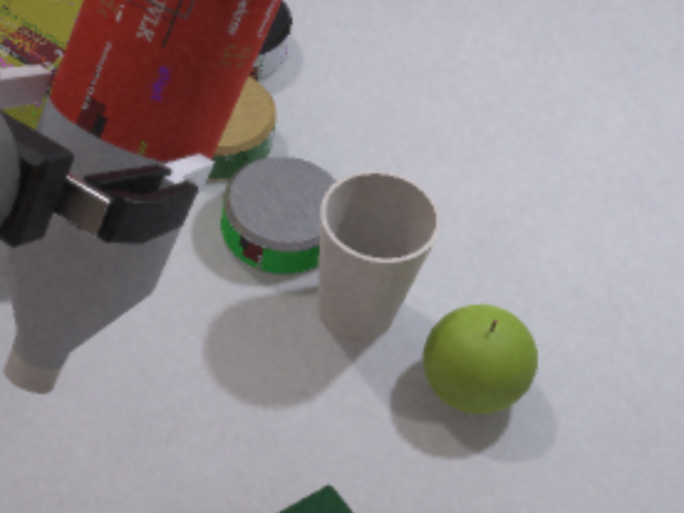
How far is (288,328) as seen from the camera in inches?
36.21

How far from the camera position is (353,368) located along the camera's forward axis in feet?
2.976

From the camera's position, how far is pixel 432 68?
3.578 ft

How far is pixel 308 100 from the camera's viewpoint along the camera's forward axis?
3.456ft

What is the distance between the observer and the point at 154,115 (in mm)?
629

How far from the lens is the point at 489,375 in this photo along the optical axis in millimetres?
852

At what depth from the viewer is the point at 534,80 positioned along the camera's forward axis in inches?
43.11
